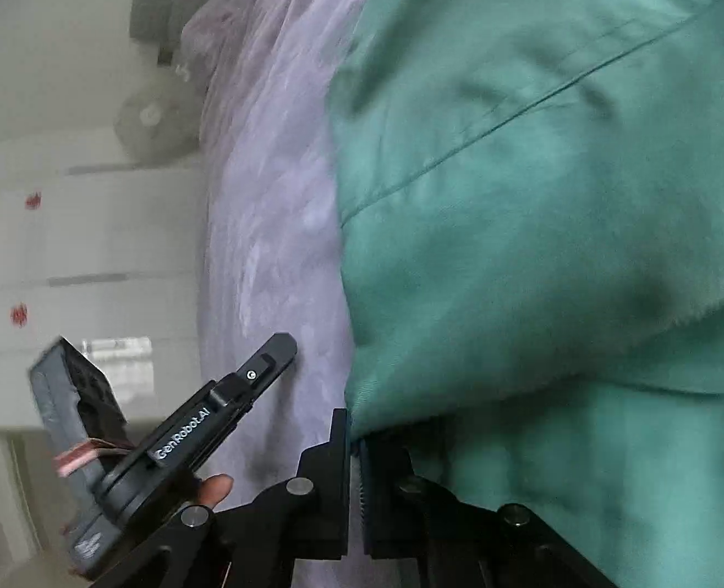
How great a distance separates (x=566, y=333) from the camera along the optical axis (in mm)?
63

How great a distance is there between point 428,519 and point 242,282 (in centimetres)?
30.1

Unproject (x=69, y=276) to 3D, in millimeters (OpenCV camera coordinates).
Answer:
(-1412, -139, 1178)

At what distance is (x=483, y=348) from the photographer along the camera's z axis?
7.7 centimetres

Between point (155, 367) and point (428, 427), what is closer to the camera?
point (428, 427)

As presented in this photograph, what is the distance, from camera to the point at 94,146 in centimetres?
124.3

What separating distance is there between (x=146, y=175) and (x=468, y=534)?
195.5cm

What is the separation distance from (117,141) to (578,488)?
2.025 metres

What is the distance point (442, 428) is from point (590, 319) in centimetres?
6.1

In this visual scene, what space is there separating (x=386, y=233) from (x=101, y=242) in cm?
177.8

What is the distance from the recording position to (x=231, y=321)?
37.8cm

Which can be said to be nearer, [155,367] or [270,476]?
[270,476]

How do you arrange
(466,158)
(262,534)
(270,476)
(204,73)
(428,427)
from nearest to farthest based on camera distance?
(262,534), (466,158), (428,427), (270,476), (204,73)

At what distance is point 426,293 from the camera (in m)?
0.095

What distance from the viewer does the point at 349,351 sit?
0.151 metres

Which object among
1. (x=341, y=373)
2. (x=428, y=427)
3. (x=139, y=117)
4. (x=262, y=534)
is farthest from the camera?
(x=139, y=117)

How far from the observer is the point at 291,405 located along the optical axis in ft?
0.718

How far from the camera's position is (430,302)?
0.093 m

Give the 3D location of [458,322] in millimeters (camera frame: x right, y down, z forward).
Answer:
(24, 7, 83)

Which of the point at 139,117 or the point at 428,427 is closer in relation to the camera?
the point at 428,427

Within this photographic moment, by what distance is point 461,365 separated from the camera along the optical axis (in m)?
0.082

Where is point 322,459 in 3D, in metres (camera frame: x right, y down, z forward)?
(-0.012, 0.050, 0.093)

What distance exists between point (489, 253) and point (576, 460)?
5.5 centimetres
